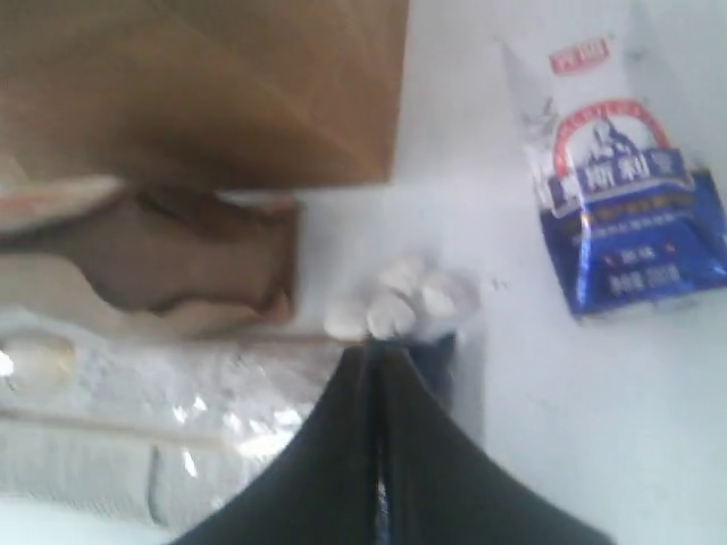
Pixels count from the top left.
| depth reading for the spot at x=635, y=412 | 195 millimeters |
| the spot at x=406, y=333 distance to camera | 227 millimeters |
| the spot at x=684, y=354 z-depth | 193 millimeters |
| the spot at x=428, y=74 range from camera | 260 millimeters |
